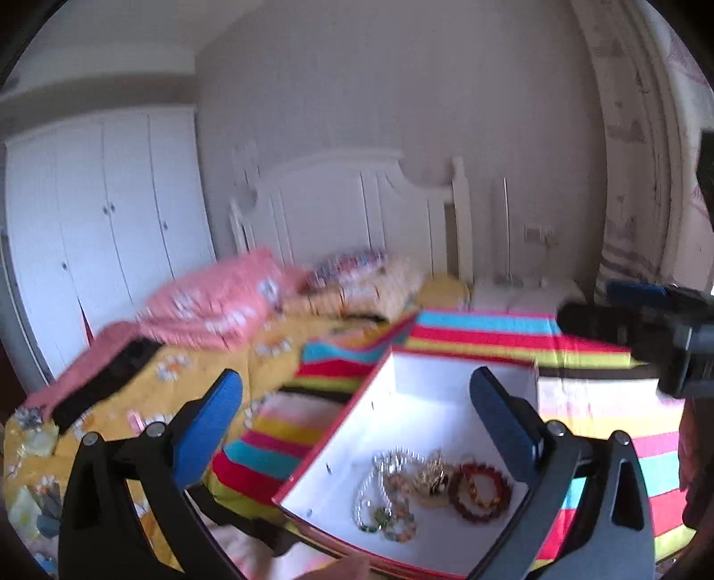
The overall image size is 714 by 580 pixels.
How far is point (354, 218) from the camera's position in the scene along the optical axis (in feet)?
4.769

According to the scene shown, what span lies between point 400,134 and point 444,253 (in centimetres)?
64.1

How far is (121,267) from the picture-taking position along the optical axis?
4.756 feet

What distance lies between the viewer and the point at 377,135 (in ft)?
4.135

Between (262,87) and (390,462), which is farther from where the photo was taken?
(262,87)

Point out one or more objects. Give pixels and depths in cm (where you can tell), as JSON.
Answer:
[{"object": "green-and-amber beaded strand", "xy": [393, 519]}, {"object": "white pearl-bead necklace", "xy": [370, 481]}, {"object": "multicoloured striped blanket", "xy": [482, 333], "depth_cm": 56.0}, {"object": "dark red bead bracelet", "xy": [480, 486]}, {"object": "gold-toned ornament", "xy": [430, 475], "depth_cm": 25.7}]

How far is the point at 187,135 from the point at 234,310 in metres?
1.894

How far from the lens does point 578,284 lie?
1054 millimetres

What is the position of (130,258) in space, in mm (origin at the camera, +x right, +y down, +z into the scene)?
(-1676, -254, 1510)

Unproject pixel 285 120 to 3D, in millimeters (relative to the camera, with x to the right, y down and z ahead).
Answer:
(-450, -1093, 1455)

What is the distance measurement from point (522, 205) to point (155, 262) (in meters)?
2.436

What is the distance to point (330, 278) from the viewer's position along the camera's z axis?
1179 mm

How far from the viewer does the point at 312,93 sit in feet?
4.283

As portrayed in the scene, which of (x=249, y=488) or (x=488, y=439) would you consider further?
(x=249, y=488)

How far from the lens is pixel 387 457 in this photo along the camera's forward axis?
0.990 ft

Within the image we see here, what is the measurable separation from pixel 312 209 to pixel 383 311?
848 millimetres

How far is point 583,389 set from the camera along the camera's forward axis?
0.324 meters

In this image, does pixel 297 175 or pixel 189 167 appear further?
pixel 189 167
